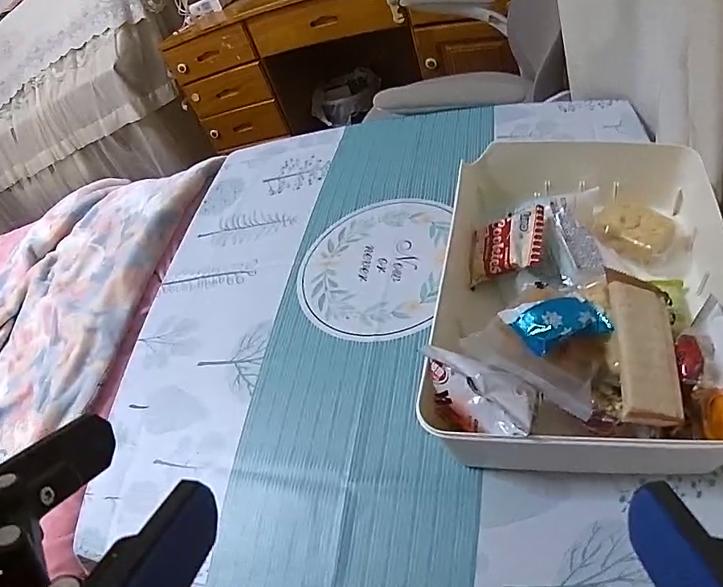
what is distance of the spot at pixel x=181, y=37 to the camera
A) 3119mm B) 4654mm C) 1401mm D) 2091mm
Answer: C
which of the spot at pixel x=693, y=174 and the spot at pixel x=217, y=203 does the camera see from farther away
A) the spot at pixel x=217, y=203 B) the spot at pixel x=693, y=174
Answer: A
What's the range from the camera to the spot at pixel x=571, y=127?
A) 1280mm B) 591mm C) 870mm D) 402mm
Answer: B
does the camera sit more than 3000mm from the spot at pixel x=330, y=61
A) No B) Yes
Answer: A
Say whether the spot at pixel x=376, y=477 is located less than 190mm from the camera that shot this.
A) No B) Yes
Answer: A
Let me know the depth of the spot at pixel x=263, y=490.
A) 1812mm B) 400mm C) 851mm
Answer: B
